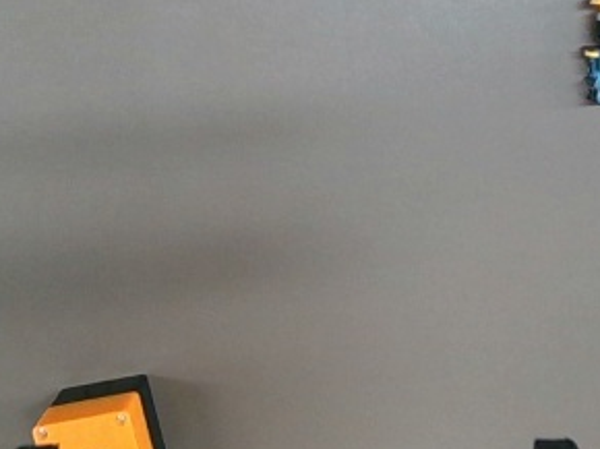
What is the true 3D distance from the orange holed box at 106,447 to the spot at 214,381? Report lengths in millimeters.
Somewhere around 95 millimeters.

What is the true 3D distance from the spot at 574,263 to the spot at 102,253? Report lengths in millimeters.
Somewhere around 363 millimeters.

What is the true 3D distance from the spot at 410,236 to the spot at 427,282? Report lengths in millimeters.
Somewhere around 39 millimeters.

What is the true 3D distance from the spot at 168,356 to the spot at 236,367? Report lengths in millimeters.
Somewhere around 54 millimeters.

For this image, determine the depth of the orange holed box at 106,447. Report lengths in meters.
0.597 meters from the camera.

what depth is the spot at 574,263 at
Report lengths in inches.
Looks like 24.1 inches.

